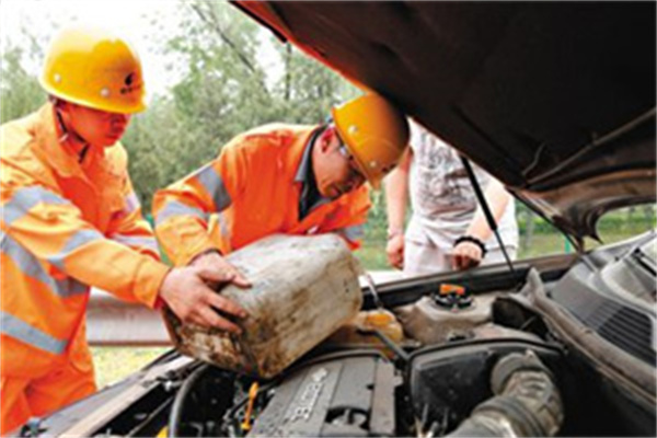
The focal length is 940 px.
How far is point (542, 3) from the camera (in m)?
1.40
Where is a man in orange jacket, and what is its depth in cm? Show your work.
Pixel: (283, 184)
Edge pixels: (158, 237), (407, 129)
Apparent size = sqrt((407 - 158)^2 + (237 - 129)^2) = 271 px
Real size: about 74.1 cm
Depth = focal length * real size / apparent size = 940 * 74.1 / 271 = 257.0 cm
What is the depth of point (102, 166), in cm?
257.1
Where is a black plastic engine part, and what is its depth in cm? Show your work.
Pixel: (461, 377)
Edge pixels: (411, 399), (555, 348)
Apparent size = sqrt((555 - 411)^2 + (399 - 348)^2) = 153 px
Real size: about 30.0 cm
Depth = focal length * real size / apparent size = 940 * 30.0 / 153 = 184.3 cm
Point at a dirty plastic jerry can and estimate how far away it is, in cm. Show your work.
Pixel: (278, 304)
Edge pixels: (195, 357), (353, 256)
Apparent size = sqrt((353 - 195)^2 + (357 - 256)^2) = 188 px
Real size: about 40.7 cm
Depth = focal length * real size / apparent size = 940 * 40.7 / 188 = 203.5 cm
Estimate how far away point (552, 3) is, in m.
1.40
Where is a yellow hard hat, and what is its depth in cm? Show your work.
Pixel: (94, 71)
Edge pixels: (48, 50), (145, 93)
Apparent size = sqrt((145 - 48)^2 + (93 - 50)^2) = 106 px
Real size: about 27.7 cm
Depth = focal length * real size / apparent size = 940 * 27.7 / 106 = 245.6 cm
